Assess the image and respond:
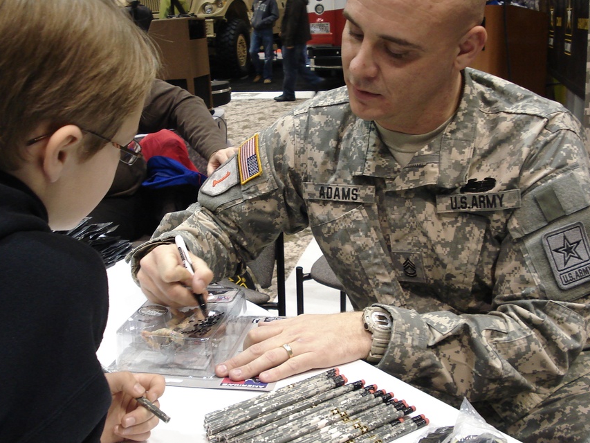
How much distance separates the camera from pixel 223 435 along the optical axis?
1028mm

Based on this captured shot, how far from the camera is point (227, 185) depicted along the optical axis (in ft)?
5.72

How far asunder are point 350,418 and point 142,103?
603 mm

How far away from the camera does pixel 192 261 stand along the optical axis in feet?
4.71

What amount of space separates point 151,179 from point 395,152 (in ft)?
4.68

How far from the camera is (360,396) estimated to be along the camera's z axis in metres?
1.12

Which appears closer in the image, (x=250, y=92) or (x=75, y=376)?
(x=75, y=376)

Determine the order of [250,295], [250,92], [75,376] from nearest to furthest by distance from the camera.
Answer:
[75,376], [250,295], [250,92]

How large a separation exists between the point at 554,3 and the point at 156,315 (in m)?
4.77

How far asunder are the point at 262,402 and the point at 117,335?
381 mm

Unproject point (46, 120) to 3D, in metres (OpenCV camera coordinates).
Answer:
(-0.28, -0.11, 0.72)

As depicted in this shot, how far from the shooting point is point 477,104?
1559 mm

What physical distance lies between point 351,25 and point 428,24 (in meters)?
0.18

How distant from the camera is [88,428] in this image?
0.71 metres

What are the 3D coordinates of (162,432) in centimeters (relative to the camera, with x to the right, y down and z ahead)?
(-22, 36, 108)

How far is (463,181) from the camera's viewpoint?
58.9 inches

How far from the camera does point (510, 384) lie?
1.33 meters

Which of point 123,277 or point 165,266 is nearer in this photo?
point 165,266

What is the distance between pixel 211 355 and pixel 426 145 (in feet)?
2.31

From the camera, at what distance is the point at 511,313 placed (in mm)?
1354

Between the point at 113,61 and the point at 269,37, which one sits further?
the point at 269,37

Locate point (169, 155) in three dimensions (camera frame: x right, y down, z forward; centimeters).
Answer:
(-56, -29, 286)

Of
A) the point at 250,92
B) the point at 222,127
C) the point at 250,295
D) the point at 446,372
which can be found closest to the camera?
the point at 446,372
